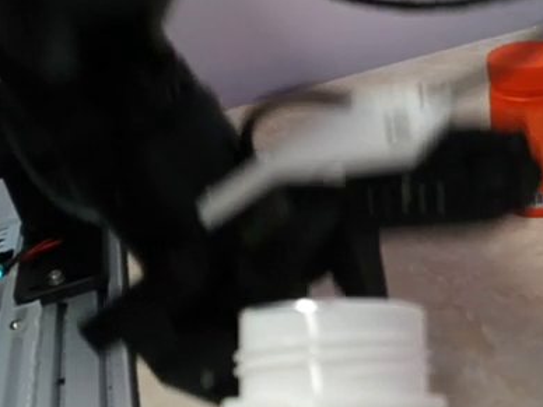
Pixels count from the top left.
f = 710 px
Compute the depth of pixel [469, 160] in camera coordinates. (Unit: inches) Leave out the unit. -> 6.8
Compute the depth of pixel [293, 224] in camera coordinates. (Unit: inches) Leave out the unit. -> 8.7
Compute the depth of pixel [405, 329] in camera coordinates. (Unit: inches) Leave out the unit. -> 3.2
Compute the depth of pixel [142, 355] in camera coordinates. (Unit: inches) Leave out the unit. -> 8.9
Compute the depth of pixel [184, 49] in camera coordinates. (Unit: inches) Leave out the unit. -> 29.8
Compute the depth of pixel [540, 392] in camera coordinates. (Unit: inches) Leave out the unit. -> 12.8
